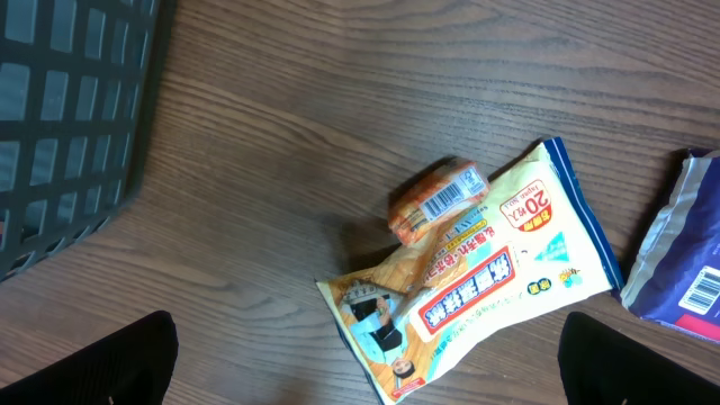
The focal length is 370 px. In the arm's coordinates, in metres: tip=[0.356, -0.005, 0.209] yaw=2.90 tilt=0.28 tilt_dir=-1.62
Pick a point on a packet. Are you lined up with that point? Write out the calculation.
Packet: pixel (513, 259)
Spot straight below the gripper: (375, 198)
Offset right in the picture ~ 0.108 m
Offset up in the picture ~ -0.041 m
Picture right, in the arm's axes = (cos(yaw), sin(yaw)) = (cos(2.90), sin(2.90)) = (-0.971, 0.239)
Picture up, in the arm's axes = (-sin(yaw), cos(yaw)) = (-0.239, -0.971)
Move = offset right * picture right + offset up * picture up = 0.108 * (-0.971, 0.239) + (-0.041) * (-0.239, -0.971) = (-0.095, 0.066) m
Goal = tip + move = (0.356, -0.005) + (-0.095, 0.066) = (0.261, 0.061) m
Distance to move = sqrt((-0.095)**2 + 0.066**2) = 0.116 m
Lined up (within 0.02 m)? 0.116 >= 0.02, so no
